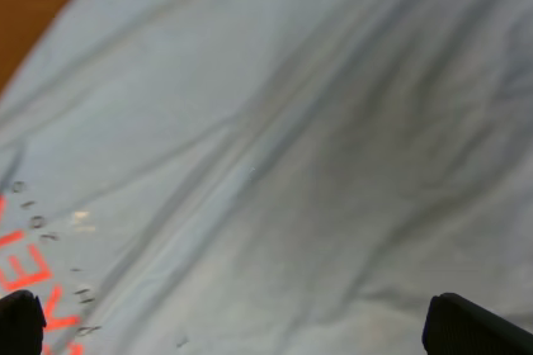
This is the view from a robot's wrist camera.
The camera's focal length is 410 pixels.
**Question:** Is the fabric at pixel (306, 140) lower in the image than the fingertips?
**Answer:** no

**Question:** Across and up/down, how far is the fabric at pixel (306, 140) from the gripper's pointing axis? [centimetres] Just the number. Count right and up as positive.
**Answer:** (4.4, -2.2)

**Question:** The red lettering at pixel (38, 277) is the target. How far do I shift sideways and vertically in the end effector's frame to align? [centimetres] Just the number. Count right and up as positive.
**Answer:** (-16.7, -16.1)

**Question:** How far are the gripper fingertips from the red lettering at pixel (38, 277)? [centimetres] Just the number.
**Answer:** 30.8

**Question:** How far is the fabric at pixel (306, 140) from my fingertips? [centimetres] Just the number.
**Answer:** 17.4

